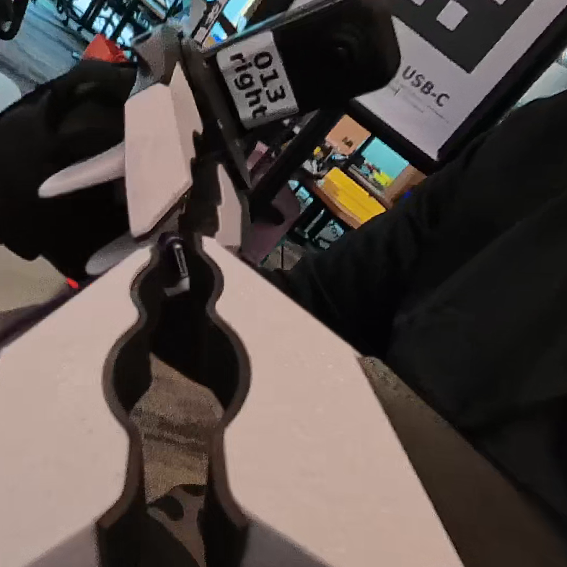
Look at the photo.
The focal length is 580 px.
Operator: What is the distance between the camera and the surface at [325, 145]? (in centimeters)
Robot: 311.8 centimeters
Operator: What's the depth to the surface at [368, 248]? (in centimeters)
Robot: 50.2 centimeters
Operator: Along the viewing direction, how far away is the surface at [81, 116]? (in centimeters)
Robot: 20.9 centimeters
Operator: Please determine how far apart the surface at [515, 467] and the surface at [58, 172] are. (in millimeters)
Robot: 282 millimeters
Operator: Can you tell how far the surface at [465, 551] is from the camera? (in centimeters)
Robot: 7.0 centimeters
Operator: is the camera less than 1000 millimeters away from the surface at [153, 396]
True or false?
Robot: True
